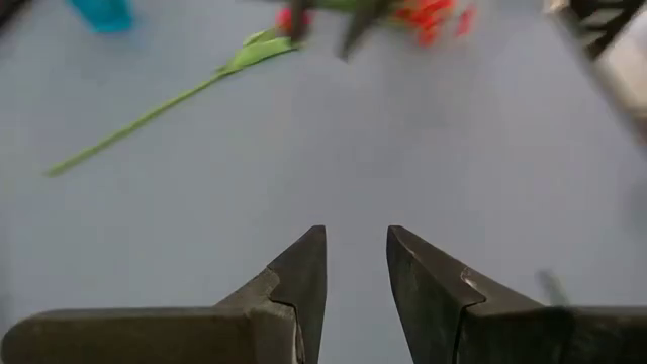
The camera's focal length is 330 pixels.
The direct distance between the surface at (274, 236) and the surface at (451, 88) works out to 25.8 centimetres.
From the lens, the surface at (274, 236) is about 26.7 centimetres away.
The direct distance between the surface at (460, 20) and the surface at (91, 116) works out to 45.3 centimetres.
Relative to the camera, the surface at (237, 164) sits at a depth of 30.3 centimetres.
